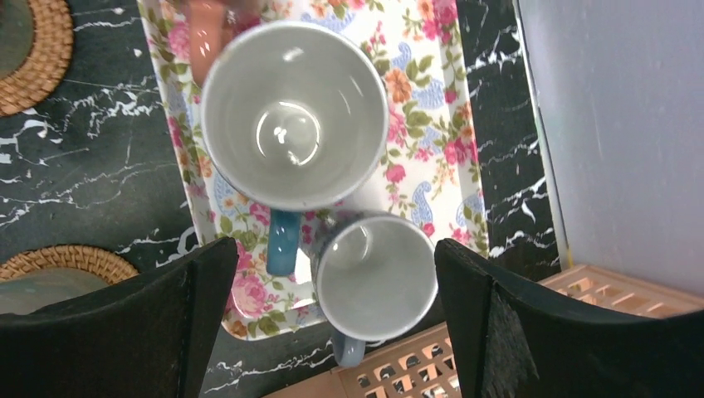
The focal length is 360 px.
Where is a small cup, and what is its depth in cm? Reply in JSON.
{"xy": [294, 108], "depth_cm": 25.0}
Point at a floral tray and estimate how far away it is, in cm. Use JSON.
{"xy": [423, 186], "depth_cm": 28.7}
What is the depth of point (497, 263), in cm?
31.6
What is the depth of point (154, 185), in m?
0.24
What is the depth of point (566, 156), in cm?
31.8
